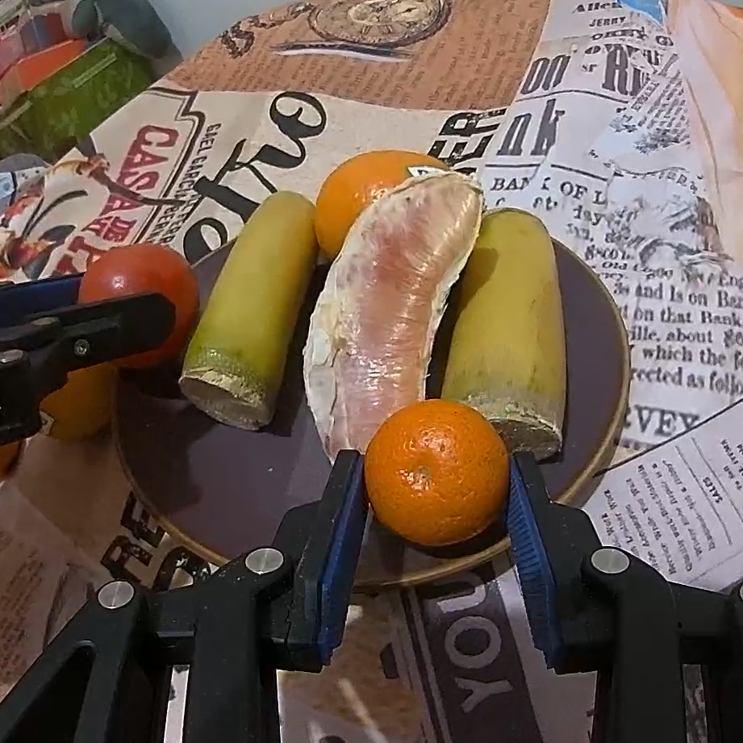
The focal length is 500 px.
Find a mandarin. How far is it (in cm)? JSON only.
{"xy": [438, 470], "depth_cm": 10.3}
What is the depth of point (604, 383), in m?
0.16
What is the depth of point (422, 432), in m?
0.11
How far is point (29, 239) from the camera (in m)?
0.27
